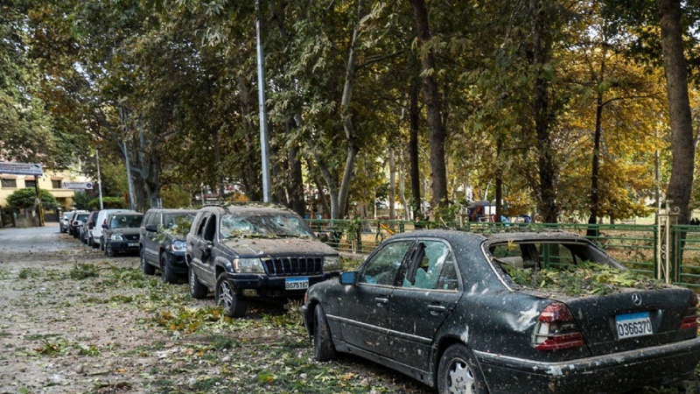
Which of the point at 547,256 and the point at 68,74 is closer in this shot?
the point at 547,256

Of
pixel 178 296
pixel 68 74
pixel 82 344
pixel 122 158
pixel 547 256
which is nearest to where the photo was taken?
pixel 547 256

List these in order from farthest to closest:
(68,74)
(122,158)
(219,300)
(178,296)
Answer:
(122,158) > (68,74) > (178,296) > (219,300)

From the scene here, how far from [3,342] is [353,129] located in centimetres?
1250

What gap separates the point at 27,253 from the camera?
26.8 meters

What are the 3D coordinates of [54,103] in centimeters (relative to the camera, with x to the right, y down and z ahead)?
(-1532, -483, 3170)

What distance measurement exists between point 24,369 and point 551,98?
14.2 metres

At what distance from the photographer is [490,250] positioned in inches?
196

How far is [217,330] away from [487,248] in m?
5.04

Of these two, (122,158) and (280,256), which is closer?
(280,256)

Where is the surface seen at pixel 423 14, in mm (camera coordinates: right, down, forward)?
(1652, -4077, 13656)

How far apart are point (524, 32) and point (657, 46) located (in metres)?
4.57

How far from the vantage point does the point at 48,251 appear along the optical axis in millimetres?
28141

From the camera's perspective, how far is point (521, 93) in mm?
12547

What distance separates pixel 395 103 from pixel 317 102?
6.95 m

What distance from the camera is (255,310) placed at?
1039 cm

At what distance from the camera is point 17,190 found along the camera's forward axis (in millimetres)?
70750

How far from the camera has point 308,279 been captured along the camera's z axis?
9391 millimetres

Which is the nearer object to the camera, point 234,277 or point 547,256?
point 547,256

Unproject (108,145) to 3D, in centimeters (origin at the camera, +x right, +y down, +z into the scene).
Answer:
(-1581, -335, 3994)

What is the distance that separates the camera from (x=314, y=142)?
62.4ft

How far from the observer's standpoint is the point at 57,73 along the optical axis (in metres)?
31.1

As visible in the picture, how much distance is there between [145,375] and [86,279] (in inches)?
428
